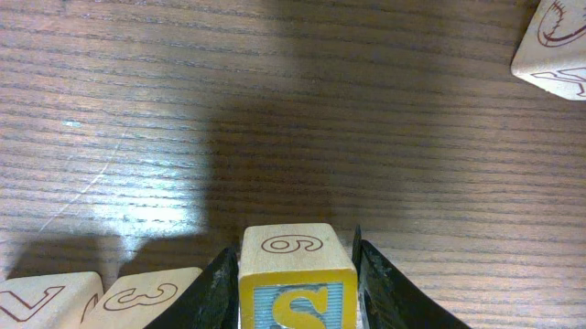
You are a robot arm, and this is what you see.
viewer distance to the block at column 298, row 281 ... 7.6 centimeters.
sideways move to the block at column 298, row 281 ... Right: 0.2 centimeters.
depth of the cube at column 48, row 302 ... 8.3 centimeters.
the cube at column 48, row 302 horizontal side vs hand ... Left.
